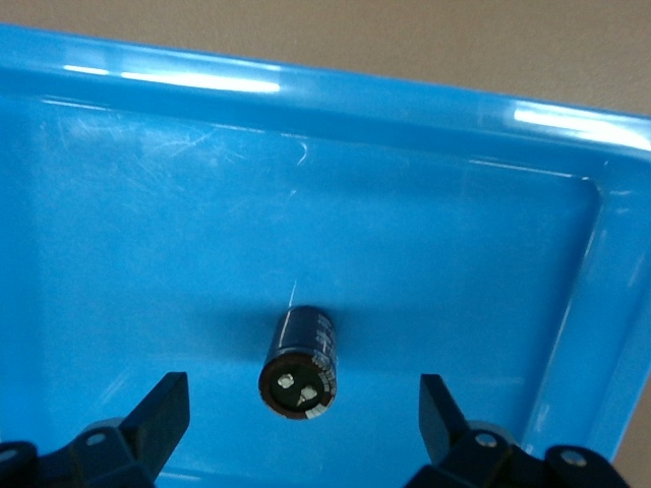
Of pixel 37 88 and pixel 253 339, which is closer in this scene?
pixel 37 88

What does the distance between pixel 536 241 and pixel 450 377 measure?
8.0 centimetres

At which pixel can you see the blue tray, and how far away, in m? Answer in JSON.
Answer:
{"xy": [154, 203], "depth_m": 0.178}

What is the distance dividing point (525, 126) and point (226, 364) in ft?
0.562

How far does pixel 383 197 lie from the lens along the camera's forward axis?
17.7cm

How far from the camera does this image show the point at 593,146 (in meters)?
0.141

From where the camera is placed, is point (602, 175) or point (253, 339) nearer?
point (602, 175)

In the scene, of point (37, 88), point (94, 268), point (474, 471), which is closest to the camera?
point (474, 471)

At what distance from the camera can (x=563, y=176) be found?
0.566ft

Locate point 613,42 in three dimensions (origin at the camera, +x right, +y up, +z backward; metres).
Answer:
(0.115, 0.083, -0.158)

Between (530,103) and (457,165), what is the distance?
0.042m

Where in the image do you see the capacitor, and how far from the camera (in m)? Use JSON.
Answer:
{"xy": [297, 360], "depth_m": 0.147}

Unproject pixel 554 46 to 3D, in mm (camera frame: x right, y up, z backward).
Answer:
(92, 82, -159)

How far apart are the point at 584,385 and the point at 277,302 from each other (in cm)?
15.0

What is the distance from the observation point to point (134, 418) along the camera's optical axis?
117 mm

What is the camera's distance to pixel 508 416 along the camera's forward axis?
0.208 metres

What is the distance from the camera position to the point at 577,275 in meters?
0.185

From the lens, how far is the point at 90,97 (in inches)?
6.22

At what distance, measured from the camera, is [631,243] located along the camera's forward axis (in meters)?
0.165
